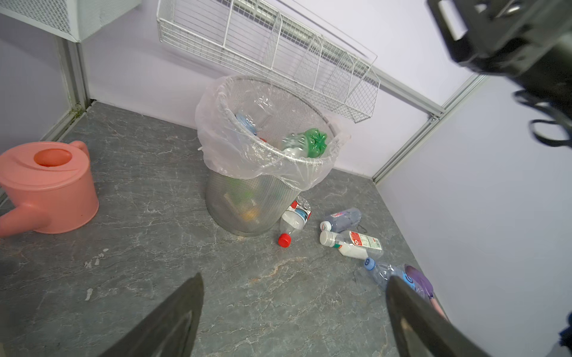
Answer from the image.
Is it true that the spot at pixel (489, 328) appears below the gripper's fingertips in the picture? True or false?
true
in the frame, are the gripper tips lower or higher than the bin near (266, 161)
lower
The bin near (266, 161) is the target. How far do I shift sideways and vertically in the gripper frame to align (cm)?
left 3.2; down 3.2
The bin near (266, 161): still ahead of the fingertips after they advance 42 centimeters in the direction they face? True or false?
false
